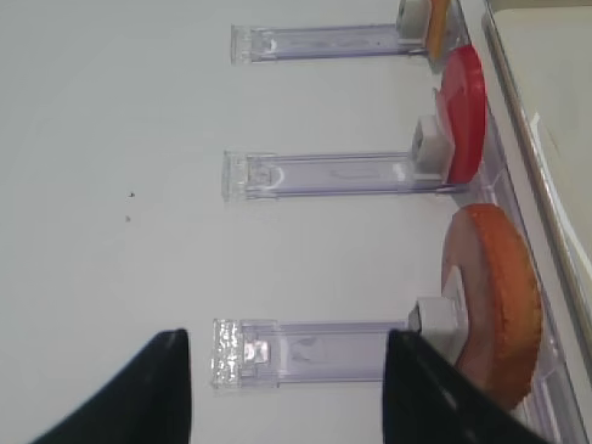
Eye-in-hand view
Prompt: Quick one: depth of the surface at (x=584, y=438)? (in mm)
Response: 281 millimeters

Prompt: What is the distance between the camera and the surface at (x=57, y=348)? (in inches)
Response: 13.1 inches

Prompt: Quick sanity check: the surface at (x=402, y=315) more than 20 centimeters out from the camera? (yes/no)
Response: yes

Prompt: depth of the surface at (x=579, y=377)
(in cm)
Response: 30.2 centimeters

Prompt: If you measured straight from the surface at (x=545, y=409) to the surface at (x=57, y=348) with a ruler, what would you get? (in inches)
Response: 10.1 inches

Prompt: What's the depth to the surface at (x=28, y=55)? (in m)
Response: 0.469 meters

